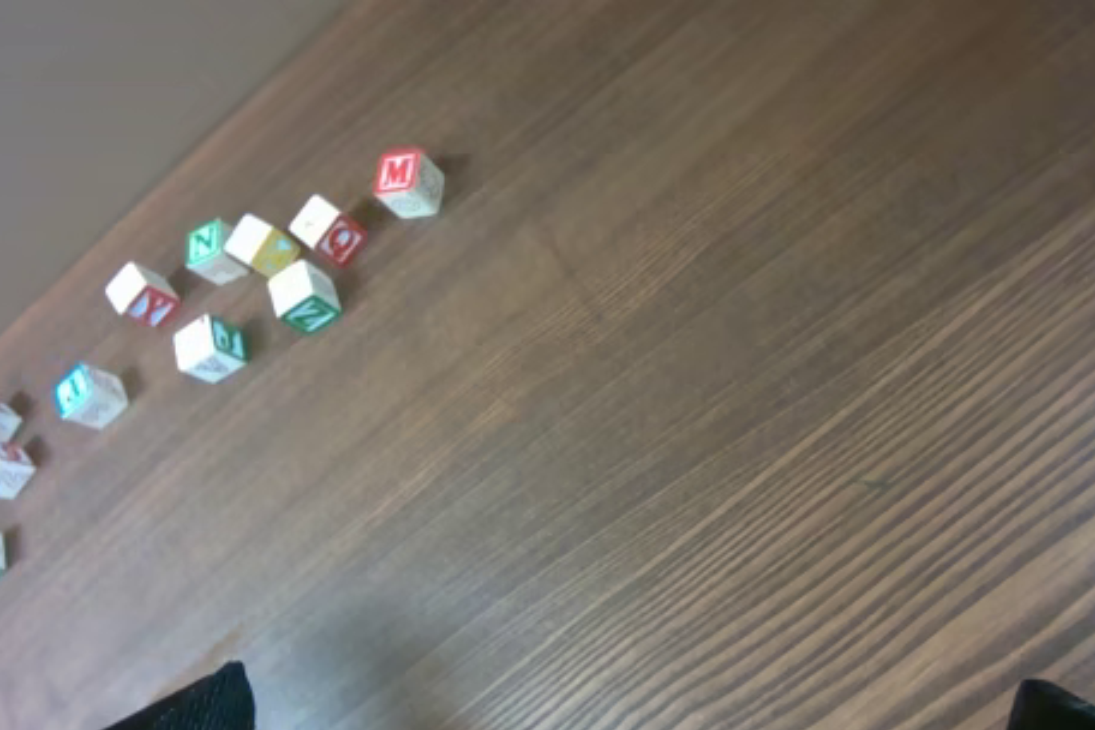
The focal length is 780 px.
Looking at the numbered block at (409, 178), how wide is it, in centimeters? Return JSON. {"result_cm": 4.1}
